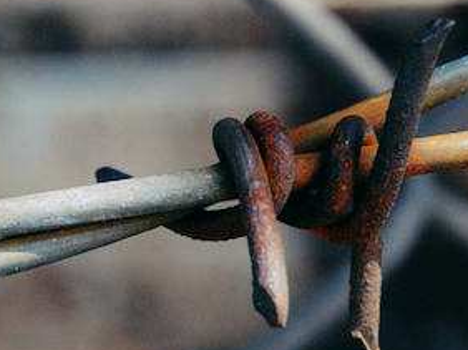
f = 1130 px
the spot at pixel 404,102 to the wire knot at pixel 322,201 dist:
0.9 cm.
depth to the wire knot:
8.0 cm.
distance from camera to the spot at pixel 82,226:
8.2 cm.
